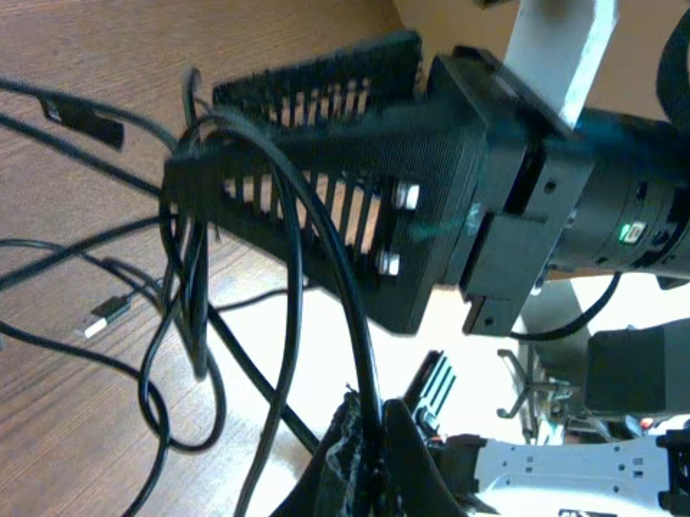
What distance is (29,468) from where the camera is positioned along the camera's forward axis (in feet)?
1.168

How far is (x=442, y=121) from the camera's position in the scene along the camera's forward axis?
103mm

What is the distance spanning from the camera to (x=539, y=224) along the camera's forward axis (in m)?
0.115

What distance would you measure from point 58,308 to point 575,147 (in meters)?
0.402

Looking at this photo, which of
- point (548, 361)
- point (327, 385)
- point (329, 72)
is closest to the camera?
point (329, 72)

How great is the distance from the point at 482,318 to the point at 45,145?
0.404m

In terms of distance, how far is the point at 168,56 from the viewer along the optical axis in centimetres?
49.4

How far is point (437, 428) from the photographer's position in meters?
0.658

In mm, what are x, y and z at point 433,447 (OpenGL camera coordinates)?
(110, -233, -567)

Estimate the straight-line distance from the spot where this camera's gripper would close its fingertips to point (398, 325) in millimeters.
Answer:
40

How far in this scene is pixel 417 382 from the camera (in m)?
0.696

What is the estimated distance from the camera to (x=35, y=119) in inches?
15.65

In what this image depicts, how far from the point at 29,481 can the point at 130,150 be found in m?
0.281

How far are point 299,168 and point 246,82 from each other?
2.81 inches

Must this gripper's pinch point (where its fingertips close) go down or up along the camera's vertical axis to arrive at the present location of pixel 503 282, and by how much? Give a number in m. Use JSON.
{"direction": "up", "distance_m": 0.027}

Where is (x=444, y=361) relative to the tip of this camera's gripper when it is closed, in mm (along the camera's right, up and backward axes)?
(153, -129, -635)

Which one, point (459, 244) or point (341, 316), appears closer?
point (459, 244)

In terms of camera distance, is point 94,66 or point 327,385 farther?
point 327,385

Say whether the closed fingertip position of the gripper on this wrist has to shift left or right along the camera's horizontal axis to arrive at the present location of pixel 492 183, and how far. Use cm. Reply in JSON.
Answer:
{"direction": "right", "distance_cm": 2.8}

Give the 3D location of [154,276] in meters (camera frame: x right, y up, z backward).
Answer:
(-0.175, -0.017, -0.445)

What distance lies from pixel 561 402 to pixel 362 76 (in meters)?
2.948

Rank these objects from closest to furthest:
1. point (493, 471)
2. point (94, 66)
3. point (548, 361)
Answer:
point (94, 66) < point (493, 471) < point (548, 361)

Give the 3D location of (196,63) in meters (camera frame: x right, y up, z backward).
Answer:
(-0.160, 0.210, -0.517)

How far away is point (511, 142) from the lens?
103 mm

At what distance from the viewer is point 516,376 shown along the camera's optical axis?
272.9cm

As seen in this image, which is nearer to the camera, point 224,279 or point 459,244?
point 459,244

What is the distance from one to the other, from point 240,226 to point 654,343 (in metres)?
2.488
